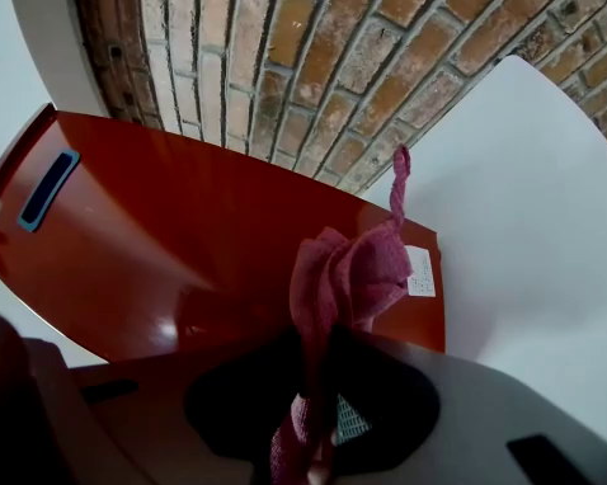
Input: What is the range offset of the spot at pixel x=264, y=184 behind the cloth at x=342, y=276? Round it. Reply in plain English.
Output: Something like 0.04 m.
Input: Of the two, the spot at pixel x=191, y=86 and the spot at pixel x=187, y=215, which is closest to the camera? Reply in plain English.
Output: Going with the spot at pixel x=187, y=215.
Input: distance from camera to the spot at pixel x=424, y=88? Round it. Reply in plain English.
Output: 0.20 m, roughly.
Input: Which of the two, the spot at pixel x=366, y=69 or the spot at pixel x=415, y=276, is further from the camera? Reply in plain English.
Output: The spot at pixel x=366, y=69, by depth.
